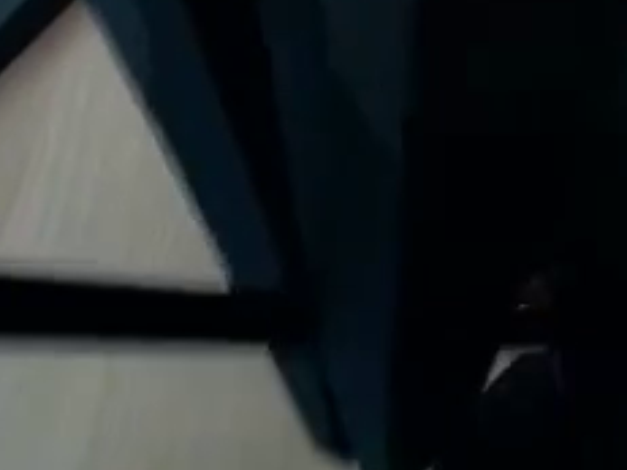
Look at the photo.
Estimate the camera's range to the spot at pixel <50, 71>.
22.4 centimetres
distance the spot at pixel <96, 256> and the spot at pixel <50, 71>
5.5 centimetres
Between the spot at pixel <329, 202> and the spot at pixel <33, 139>, which is further from where the shot was taken?
The spot at pixel <33, 139>
Work out how far the spot at pixel <378, 354> is from the camera's viewpoint.
7.0 centimetres
Taking depth into account, what's the distance between the spot at pixel <33, 139> and the spot at pixel <4, 264>?
3.0 centimetres
Range to the spot at pixel <4, 264>?
20.7 centimetres
